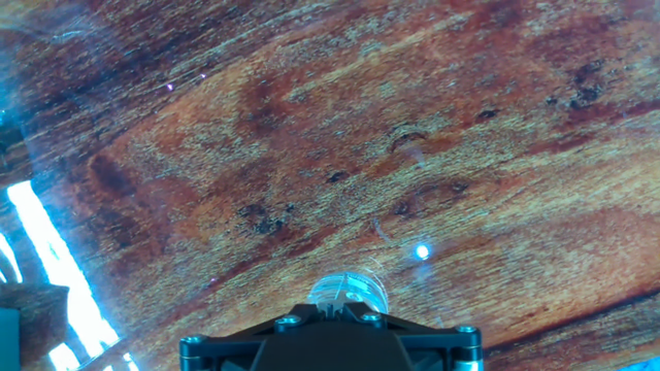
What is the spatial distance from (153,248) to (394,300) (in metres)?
0.25

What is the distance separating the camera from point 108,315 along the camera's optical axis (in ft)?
1.64

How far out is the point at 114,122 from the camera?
0.47 meters

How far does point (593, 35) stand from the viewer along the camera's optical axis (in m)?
0.41

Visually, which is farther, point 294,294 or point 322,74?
point 294,294

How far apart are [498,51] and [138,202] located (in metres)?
0.38

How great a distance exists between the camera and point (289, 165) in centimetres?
45.6

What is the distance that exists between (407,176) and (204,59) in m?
0.23

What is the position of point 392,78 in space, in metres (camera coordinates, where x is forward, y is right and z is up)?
(0.435, 0.054, 0.106)

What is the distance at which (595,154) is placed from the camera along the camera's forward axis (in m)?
0.42

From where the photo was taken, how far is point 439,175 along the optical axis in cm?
44.0

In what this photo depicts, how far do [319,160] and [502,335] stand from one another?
9.65 inches

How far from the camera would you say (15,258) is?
1.660 ft

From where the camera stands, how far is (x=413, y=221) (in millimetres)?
449

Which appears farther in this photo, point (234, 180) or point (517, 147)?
point (234, 180)

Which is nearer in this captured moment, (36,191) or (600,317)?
(600,317)

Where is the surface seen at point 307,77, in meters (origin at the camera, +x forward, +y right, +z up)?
(0.444, -0.025, 0.109)

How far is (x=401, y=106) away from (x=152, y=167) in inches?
10.09

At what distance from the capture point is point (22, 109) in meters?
0.48

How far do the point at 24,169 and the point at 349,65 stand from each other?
1.171 feet

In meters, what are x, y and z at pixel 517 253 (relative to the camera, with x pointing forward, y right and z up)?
(0.440, 0.172, -0.057)
